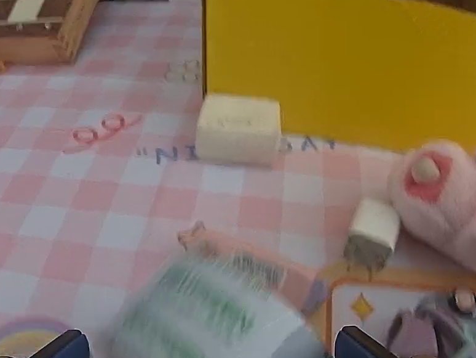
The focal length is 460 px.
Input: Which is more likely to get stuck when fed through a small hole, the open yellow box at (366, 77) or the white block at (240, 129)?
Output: the open yellow box
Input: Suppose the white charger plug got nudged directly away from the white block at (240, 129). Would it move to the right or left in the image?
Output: right
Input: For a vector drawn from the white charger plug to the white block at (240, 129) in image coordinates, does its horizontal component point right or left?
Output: left
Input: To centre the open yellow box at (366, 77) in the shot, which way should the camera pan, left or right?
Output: right
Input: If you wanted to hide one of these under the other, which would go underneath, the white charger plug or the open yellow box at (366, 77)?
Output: the white charger plug
